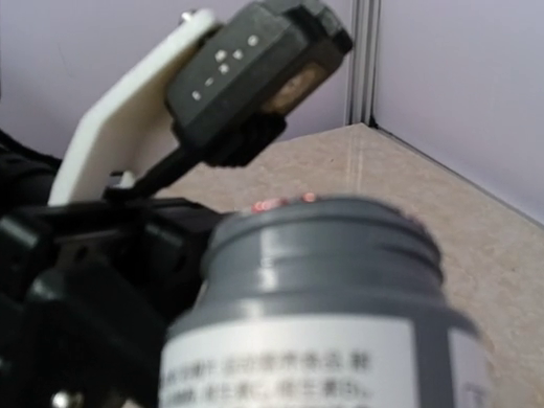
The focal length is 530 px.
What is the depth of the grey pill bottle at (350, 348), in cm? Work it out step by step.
Physical size ≈ 4.4 cm
Opposite edges: (165, 348), (479, 348)
Size in pixels = 479 - 165 = 314 px
Distance from the camera = focal length * physical size / size in pixels = 530 * 4.4 / 314 = 7.4 cm
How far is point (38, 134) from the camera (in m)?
0.61
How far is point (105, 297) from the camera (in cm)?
9.9
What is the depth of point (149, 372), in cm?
9.4
